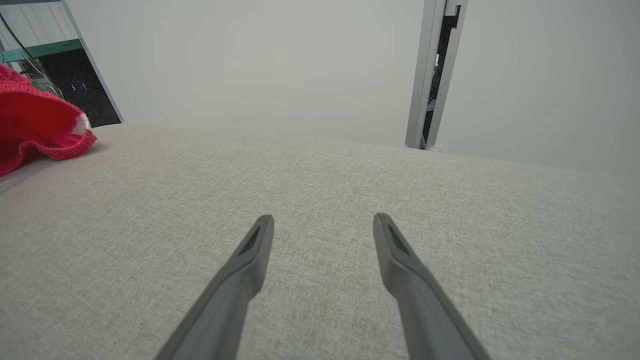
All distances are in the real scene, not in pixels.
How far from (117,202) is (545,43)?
636 mm

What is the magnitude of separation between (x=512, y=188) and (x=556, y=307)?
0.396 feet

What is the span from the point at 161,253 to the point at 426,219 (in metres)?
0.18

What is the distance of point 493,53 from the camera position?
1.389 feet

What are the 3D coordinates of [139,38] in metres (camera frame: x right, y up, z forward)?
(-0.483, 0.429, 0.640)

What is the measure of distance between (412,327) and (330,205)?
0.13 metres

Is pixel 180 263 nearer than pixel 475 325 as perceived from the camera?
No

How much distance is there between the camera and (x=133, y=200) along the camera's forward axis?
22.4 cm

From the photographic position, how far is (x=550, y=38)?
382 mm

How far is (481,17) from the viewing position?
40.5 cm

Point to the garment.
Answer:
(35, 119)

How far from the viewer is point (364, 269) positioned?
145 millimetres

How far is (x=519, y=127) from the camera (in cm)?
46.6

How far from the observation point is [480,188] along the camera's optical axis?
0.21 meters

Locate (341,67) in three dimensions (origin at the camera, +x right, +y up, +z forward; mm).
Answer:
(44, 279, 522)

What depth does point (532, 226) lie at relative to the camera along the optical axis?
170 millimetres

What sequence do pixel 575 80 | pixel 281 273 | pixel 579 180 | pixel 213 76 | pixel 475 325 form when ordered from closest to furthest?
pixel 475 325
pixel 281 273
pixel 579 180
pixel 575 80
pixel 213 76

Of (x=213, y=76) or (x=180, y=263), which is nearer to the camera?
(x=180, y=263)
